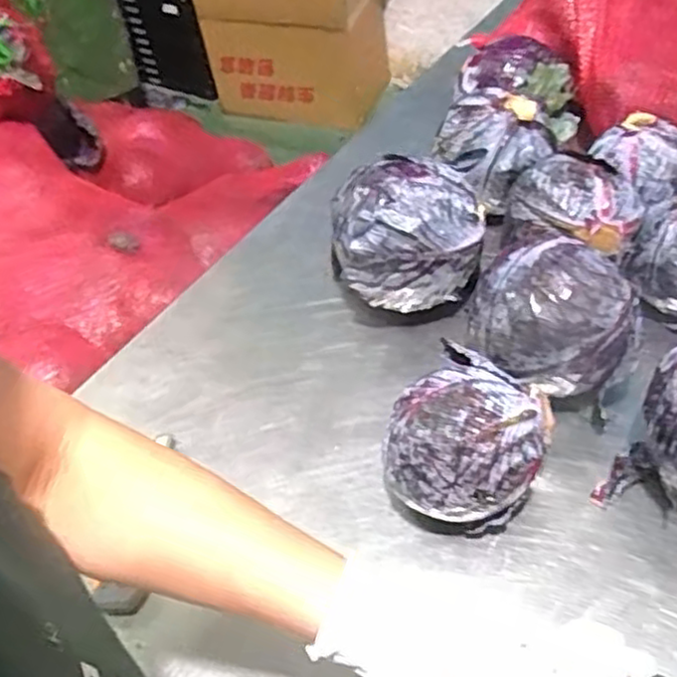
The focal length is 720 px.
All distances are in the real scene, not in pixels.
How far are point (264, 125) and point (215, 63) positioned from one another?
0.256 metres

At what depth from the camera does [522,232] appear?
27.30 inches

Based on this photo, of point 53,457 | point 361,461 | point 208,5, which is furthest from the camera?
point 208,5

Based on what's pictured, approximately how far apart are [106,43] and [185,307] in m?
1.681

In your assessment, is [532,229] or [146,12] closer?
[532,229]

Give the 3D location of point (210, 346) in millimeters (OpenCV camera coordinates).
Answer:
(-130, 8, 746)

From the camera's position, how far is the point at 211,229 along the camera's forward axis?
1205mm

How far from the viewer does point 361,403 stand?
67.3 cm

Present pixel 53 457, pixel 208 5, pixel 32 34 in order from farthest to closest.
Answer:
1. pixel 208 5
2. pixel 32 34
3. pixel 53 457

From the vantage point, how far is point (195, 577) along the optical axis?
37.2 centimetres

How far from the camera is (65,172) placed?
1.107 m

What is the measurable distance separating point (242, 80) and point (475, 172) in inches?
73.60

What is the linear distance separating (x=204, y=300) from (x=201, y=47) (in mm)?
1898

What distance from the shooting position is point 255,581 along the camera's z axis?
370 mm

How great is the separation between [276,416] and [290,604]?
0.315 metres

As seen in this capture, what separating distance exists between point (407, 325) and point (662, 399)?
0.275 meters

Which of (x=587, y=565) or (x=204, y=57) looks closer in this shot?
(x=587, y=565)

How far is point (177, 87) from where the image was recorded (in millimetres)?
2545

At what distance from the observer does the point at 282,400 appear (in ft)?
2.249

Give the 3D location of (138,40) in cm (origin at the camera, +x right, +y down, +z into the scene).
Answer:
(-67.2, -100.9, 246.5)

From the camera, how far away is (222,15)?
2.306 meters

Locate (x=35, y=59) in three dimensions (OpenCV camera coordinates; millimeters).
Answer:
(-480, -444, 1173)
